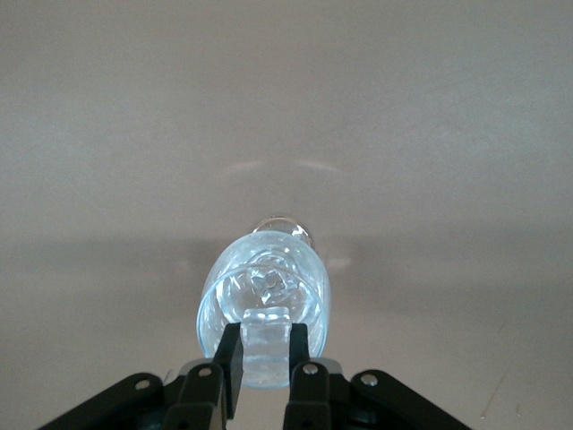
Quick one: depth of pixel (466,71)?
0.341 meters
Does pixel (384,250) fall at a range of less than 0.8 meters from the camera? True or false?
true
Now determine: pixel (200,406) or pixel (52,310), which is farther from the camera?
pixel (52,310)
Using depth, how far is pixel (238,385) from pixel (466,71)?
0.353 meters
